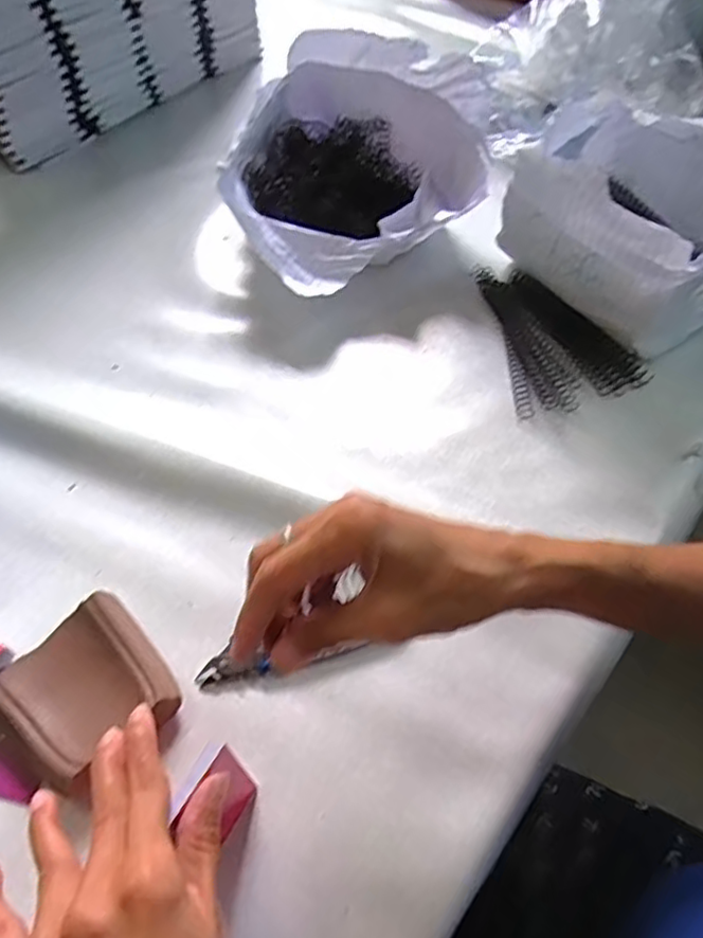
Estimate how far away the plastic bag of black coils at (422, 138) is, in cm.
62.0
